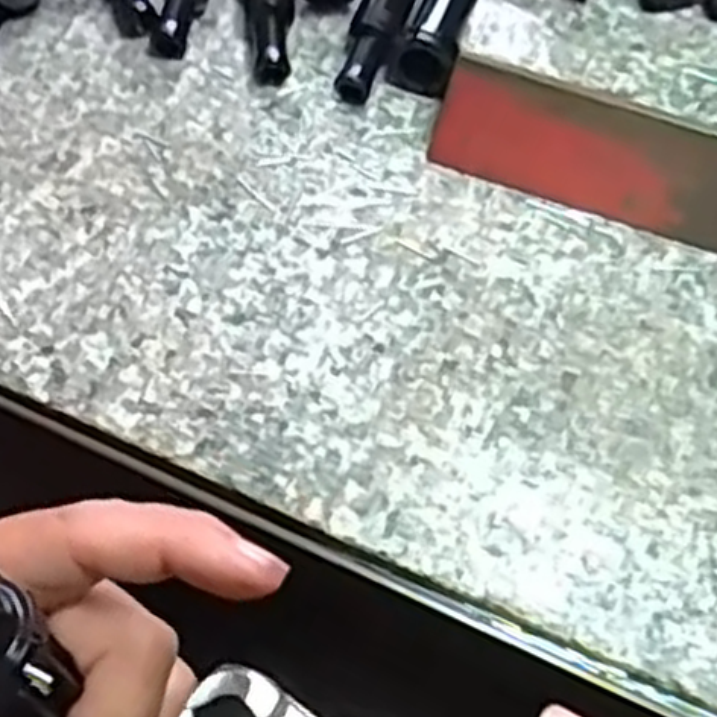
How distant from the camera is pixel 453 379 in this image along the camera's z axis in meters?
0.342

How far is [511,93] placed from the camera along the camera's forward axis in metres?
0.367

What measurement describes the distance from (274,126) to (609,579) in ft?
0.617

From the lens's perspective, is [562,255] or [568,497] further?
[562,255]

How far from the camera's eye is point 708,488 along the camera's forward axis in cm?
33.0

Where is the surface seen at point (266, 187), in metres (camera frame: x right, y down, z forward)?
(-0.031, -0.058, 0.370)

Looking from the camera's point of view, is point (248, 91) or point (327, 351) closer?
point (327, 351)

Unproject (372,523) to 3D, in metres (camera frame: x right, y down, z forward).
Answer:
(0.004, 0.048, 0.319)

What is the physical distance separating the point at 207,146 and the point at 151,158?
0.77 inches

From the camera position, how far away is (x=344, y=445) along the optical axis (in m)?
0.329

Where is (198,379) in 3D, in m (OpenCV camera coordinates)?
(-0.050, 0.006, 0.337)

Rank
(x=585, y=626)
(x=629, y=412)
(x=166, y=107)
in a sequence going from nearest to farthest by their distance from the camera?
(x=585, y=626) → (x=629, y=412) → (x=166, y=107)

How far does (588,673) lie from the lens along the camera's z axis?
0.309m

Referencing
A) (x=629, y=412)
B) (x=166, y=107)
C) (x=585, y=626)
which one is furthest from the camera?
(x=166, y=107)

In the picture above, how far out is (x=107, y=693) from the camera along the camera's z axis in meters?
0.232

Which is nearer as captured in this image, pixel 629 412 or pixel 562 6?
pixel 629 412

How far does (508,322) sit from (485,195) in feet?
0.161

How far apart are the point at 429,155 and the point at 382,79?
0.117 ft

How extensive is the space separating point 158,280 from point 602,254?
0.146 meters

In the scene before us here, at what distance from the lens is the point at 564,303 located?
356 mm

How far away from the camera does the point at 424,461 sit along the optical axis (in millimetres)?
329

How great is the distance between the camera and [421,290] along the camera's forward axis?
355 millimetres

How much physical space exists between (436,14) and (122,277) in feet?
0.476
